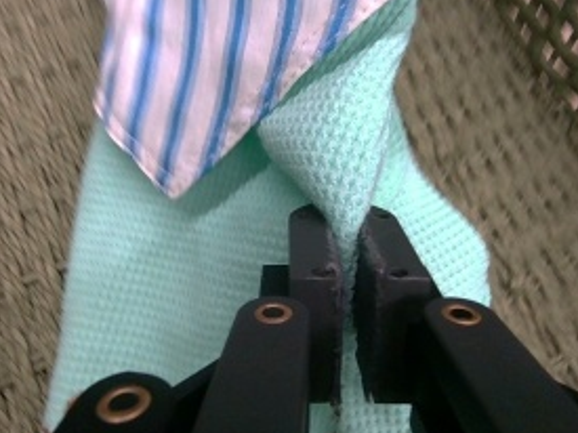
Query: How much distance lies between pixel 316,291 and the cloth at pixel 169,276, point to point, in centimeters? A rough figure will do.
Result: 7 centimeters
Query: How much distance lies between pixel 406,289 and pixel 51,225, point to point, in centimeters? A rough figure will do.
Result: 13 centimeters
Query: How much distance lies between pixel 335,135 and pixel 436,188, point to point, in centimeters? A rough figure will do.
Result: 9 centimeters
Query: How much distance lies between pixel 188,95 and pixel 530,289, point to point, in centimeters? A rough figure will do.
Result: 14 centimeters
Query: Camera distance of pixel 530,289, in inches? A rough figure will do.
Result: 7 inches
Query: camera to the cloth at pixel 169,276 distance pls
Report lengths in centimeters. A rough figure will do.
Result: 13 centimeters
